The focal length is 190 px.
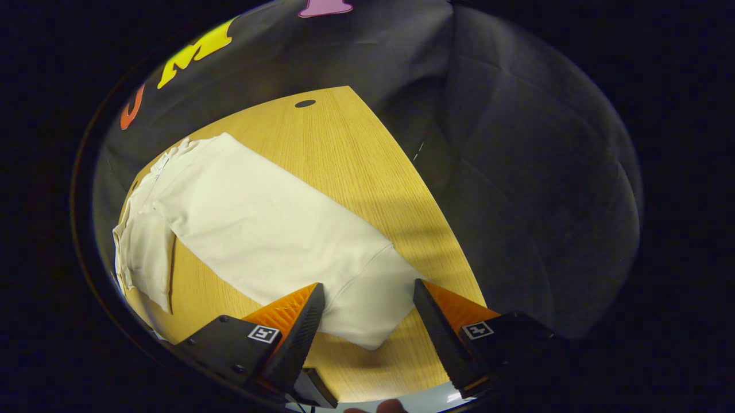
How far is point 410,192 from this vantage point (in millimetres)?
197

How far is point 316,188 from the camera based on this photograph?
0.20 m

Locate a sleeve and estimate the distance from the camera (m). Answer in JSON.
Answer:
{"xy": [275, 230], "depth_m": 0.166}

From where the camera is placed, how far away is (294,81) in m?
0.41

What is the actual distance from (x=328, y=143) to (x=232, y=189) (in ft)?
0.52

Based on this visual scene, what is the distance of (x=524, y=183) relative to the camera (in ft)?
1.10

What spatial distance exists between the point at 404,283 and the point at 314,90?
644 mm

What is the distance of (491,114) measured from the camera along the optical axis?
1.143ft

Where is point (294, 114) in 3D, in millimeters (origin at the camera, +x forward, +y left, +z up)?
(344, 168, 252)

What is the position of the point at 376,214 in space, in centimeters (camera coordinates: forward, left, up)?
(18.1, -0.9, -0.4)

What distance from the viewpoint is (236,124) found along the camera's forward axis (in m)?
0.37

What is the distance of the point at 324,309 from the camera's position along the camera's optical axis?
0.402 feet

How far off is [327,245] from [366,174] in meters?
0.11

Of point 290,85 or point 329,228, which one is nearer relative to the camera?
point 329,228

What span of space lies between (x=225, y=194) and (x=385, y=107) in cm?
58.8

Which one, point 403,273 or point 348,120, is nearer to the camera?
point 403,273

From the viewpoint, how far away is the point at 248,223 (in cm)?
16.9

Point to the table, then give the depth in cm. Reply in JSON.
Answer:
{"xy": [350, 155], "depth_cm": 23.8}

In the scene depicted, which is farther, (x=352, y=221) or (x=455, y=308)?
(x=352, y=221)
